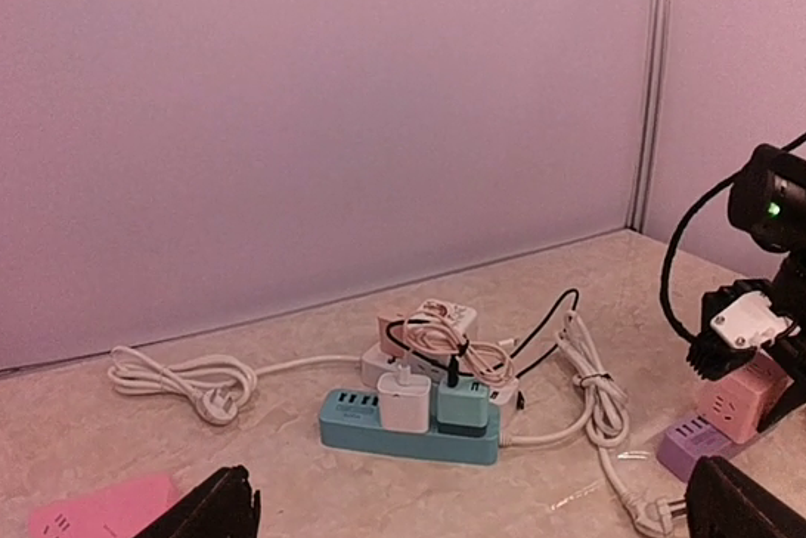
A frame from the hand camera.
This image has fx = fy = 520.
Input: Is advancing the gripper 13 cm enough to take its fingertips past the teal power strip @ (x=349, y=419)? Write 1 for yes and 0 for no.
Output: 0
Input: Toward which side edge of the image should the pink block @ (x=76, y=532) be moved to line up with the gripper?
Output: right
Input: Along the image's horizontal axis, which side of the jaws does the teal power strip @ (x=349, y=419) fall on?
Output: left
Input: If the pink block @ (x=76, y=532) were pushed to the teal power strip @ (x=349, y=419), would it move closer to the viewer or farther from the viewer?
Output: farther
